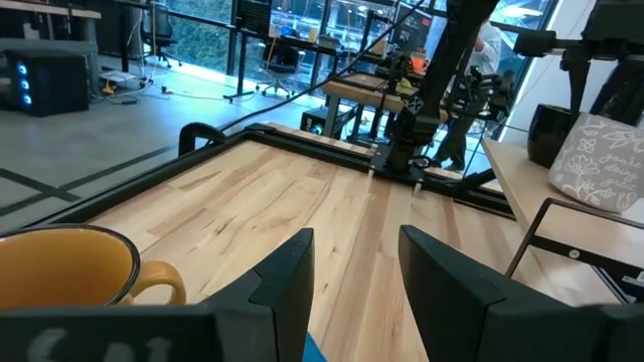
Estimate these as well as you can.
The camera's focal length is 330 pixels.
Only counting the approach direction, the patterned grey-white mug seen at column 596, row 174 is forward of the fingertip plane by 257 mm.
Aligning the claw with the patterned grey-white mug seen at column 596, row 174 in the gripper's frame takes 300 mm to the right and 60 mm down.
